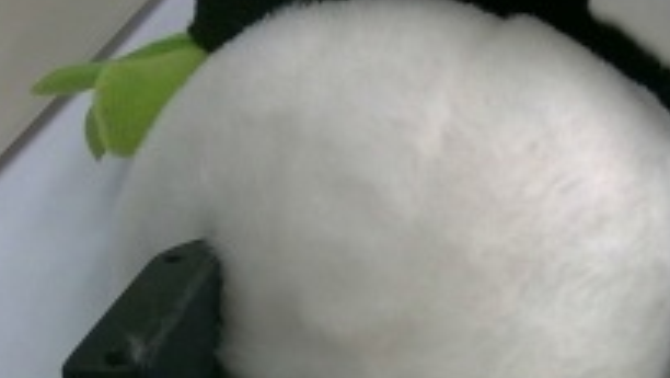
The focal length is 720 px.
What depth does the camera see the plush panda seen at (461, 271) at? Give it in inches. About 3.2 in from the camera.
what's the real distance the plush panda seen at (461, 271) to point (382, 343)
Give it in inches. Best guess: 0.5 in.
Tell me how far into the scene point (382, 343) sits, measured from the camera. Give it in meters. Somewhere near 0.081 m.
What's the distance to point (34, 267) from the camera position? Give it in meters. Estimated at 0.226 m.
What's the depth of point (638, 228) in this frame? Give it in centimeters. 8.3 cm, roughly.
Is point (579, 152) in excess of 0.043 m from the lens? yes
